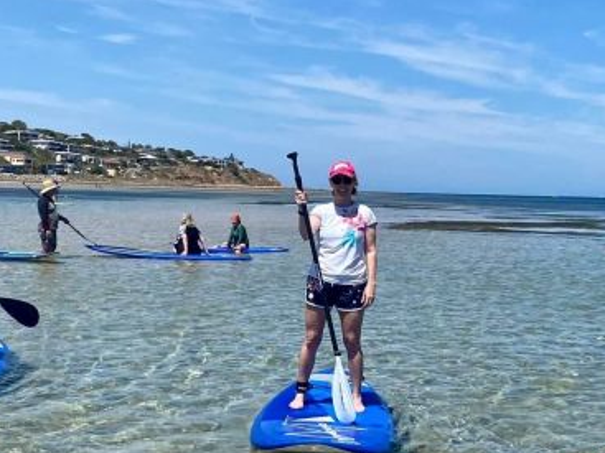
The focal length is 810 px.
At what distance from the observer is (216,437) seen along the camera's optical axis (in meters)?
8.29

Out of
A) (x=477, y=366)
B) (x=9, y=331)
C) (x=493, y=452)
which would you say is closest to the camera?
(x=493, y=452)

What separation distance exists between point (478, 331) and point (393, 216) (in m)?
63.8

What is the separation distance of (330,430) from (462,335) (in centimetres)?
703

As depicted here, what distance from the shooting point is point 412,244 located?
3885 centimetres

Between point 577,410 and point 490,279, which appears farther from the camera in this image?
point 490,279

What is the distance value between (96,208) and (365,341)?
60010 mm

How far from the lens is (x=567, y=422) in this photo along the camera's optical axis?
351 inches

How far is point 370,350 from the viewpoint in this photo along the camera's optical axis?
42.0 ft

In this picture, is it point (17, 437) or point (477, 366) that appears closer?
point (17, 437)

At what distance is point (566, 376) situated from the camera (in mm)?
11072

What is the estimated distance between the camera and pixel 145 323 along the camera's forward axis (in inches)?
572

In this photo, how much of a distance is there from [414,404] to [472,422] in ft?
2.93

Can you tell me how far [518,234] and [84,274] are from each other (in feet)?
110

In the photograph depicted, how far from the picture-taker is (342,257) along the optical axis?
8.01 metres

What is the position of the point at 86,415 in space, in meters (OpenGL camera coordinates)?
(-2.36, -2.08, -8.96)

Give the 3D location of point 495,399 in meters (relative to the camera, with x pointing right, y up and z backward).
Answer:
(2.38, -2.14, -9.84)

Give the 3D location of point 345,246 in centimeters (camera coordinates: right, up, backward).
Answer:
(43, -20, -801)

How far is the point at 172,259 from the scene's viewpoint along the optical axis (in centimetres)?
2526

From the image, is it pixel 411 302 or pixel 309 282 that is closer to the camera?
pixel 309 282

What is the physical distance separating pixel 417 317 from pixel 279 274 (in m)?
8.17

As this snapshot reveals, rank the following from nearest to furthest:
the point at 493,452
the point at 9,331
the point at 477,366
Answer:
1. the point at 493,452
2. the point at 477,366
3. the point at 9,331

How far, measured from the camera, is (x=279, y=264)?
2663 centimetres
